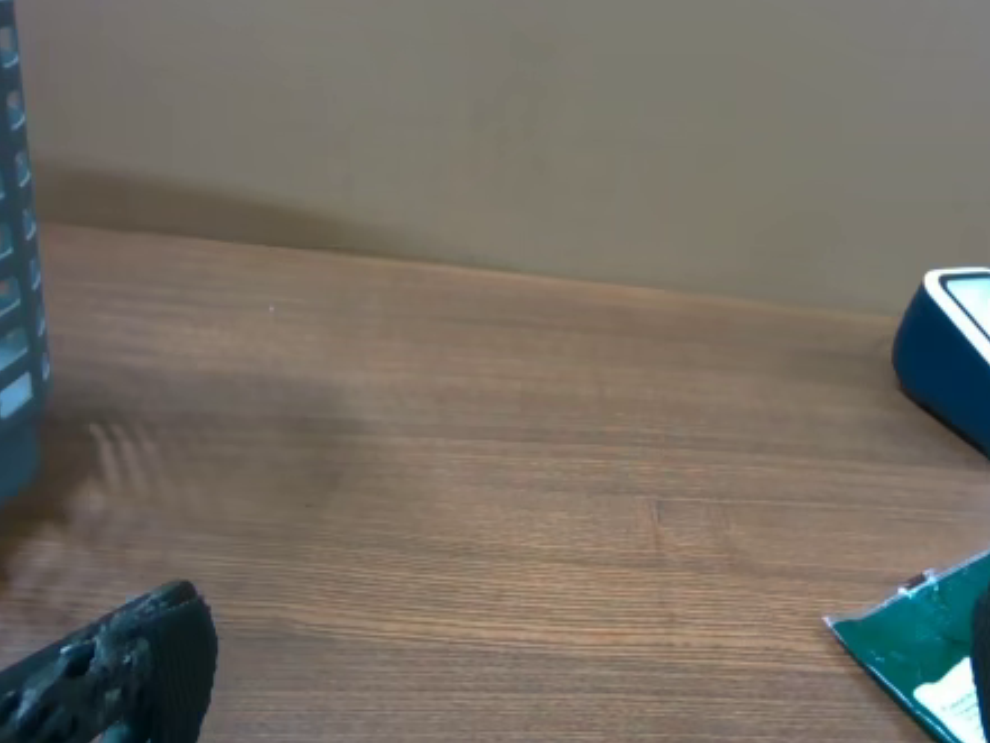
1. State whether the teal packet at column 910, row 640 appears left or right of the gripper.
Right
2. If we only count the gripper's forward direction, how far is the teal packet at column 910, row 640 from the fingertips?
6.7 in
